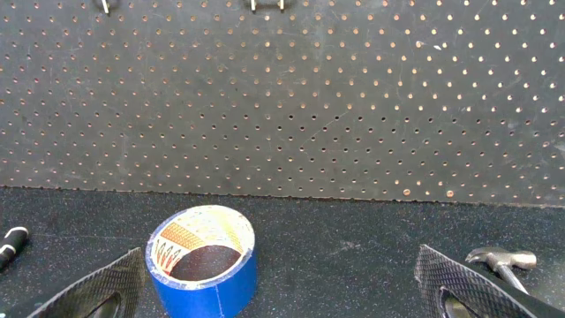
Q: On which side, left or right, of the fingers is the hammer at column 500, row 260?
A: Right
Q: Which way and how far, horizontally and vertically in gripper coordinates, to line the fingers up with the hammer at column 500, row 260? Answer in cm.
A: Right 20.1 cm, down 13.2 cm
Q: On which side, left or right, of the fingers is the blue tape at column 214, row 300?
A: Left
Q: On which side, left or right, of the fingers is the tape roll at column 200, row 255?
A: Left
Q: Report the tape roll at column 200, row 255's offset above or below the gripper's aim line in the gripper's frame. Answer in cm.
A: Down 14.6 cm
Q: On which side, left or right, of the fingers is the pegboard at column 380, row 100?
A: Right
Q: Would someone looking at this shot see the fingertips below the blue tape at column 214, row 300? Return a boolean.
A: False
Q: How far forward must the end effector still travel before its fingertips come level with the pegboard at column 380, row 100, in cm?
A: 23.7 cm
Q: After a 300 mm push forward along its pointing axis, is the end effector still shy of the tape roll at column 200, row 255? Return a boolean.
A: False
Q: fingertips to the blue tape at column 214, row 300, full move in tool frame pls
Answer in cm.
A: Left 5.1 cm, down 11.9 cm, forward 6.6 cm
